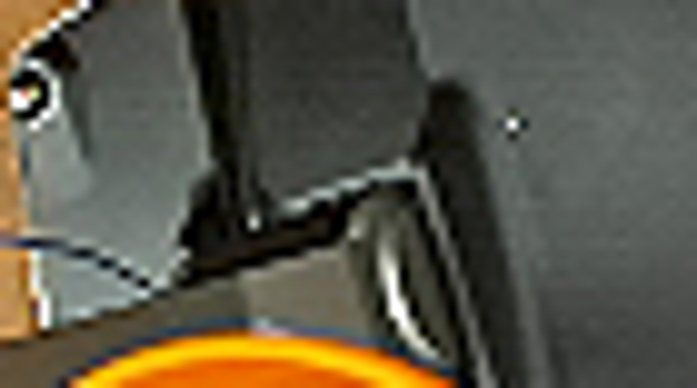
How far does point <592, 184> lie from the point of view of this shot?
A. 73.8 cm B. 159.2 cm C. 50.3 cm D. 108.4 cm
C
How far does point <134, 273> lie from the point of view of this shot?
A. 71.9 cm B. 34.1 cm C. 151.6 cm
A
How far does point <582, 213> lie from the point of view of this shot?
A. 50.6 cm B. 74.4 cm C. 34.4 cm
A
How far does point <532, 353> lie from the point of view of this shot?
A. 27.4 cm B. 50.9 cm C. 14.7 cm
B
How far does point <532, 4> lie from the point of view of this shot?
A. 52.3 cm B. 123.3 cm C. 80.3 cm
A
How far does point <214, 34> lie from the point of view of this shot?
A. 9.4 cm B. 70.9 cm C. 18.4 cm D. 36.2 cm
B
